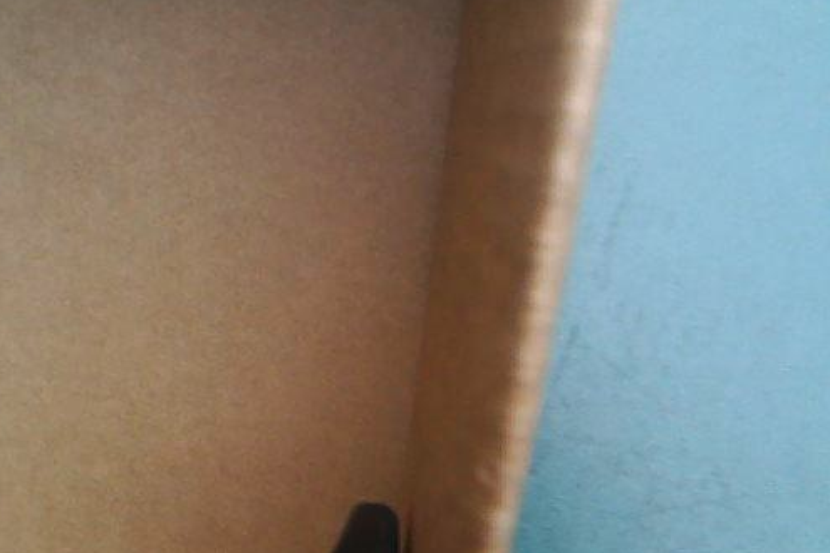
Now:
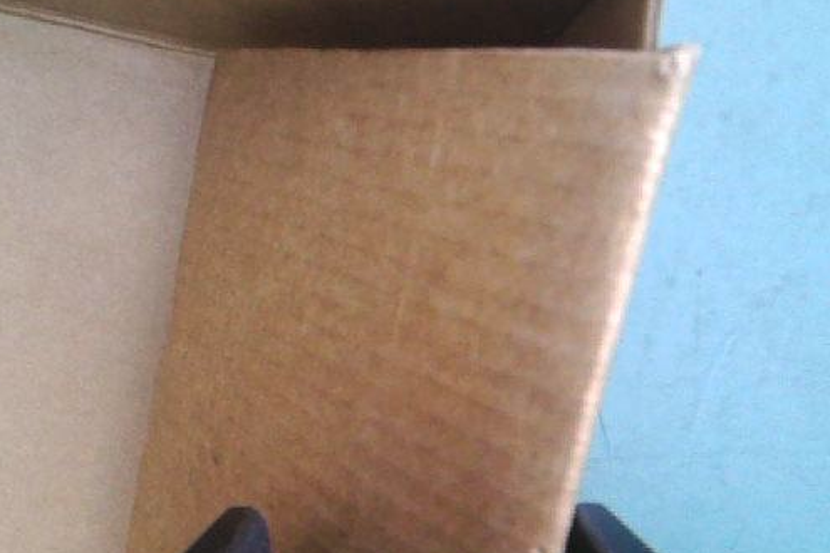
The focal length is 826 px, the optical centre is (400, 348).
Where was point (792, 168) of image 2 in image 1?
out of view
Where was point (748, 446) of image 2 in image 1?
out of view
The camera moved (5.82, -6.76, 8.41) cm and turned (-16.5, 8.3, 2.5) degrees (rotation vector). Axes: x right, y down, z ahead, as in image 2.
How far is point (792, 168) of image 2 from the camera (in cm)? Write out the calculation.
Match in image 1: out of view, so can't triangulate
Depth by eye ≈ 19.7 cm
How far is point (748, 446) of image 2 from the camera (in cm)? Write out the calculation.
Match in image 1: out of view, so can't triangulate
Depth by eye ≈ 20.8 cm
